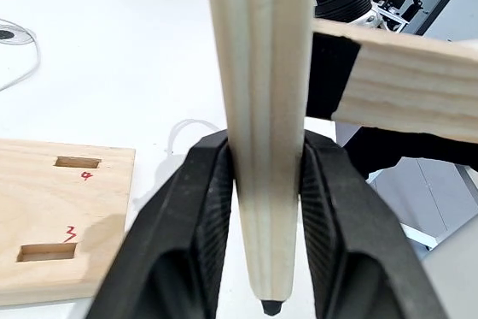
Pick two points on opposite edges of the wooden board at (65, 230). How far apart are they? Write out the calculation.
True size: about 14.5 cm
Edges: (65, 144), (65, 298)
Apparent size = 298 - 144 = 154 px
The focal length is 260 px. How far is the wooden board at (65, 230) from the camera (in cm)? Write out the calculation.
Depth = focal length * true size / apparent size = 260 * 14.5 / 154 = 24.5 cm
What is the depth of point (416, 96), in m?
0.086
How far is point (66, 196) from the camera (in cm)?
23.5
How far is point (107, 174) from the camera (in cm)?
26.6
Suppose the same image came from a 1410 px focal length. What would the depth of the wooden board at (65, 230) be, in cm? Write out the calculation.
Depth = focal length * true size / apparent size = 1410 * 14.5 / 154 = 132.8 cm
